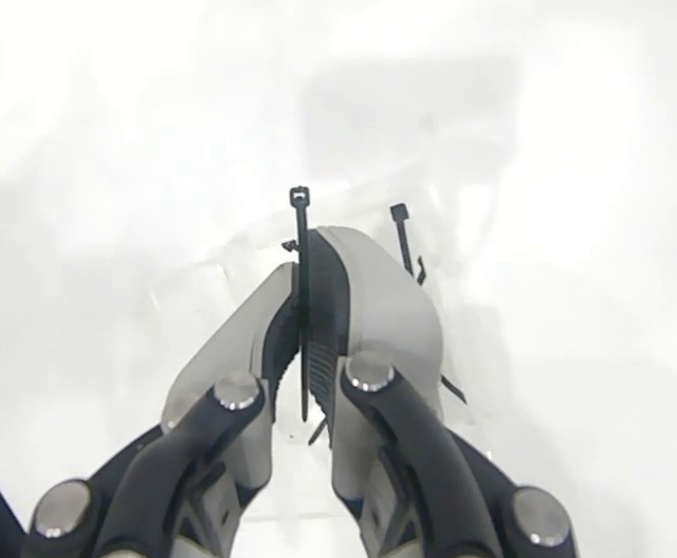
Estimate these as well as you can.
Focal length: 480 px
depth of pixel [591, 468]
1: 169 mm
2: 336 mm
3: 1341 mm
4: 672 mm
1
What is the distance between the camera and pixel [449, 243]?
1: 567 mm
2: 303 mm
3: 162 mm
3
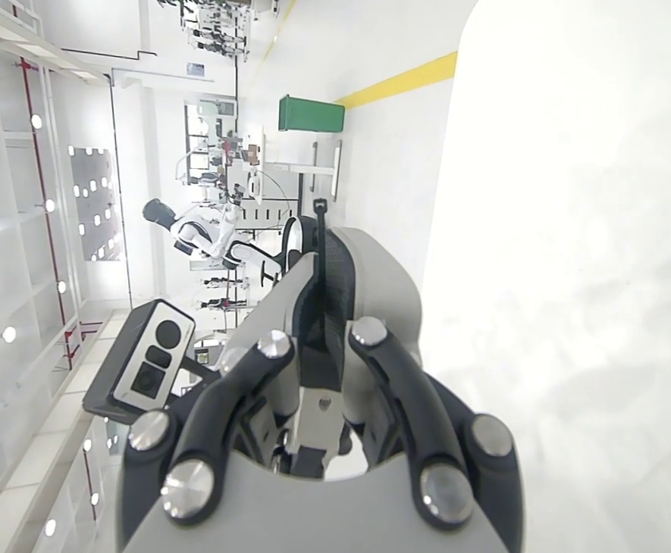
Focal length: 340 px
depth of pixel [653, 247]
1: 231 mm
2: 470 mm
1
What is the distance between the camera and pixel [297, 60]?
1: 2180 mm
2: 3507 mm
2
